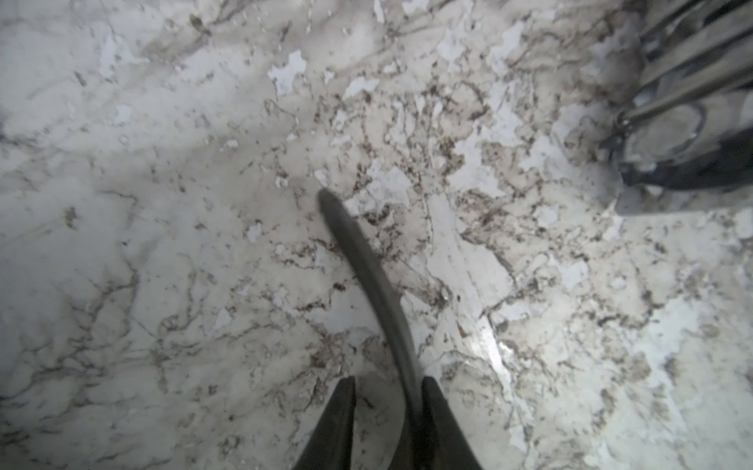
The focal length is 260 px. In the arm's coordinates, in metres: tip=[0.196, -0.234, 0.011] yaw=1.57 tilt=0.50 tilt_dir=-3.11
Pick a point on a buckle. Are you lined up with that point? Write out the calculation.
Buckle: at (672, 130)
Spot straight below the gripper: (380, 384)
Offset right in the image: about 0.081 m
Offset up in the image: about 0.077 m
Image right, in the arm's axes = (cos(yaw), sin(yaw)) = (cos(1.57), sin(1.57)) = (0.001, 1.000)
Image up, in the arm's axes = (-sin(yaw), cos(yaw)) = (-1.000, 0.001)
Move = offset right * image right + offset up * image up = 0.081 * (0.001, 1.000) + 0.077 * (-1.000, 0.001) = (-0.077, 0.081) m
Target = tip + move = (0.196, -0.234) + (-0.077, 0.081) = (0.119, -0.153) m
Distance to move = sqrt((-0.077)^2 + 0.081^2) = 0.112 m
Lined up (within 0.02 m)? 0.112 >= 0.02, so no
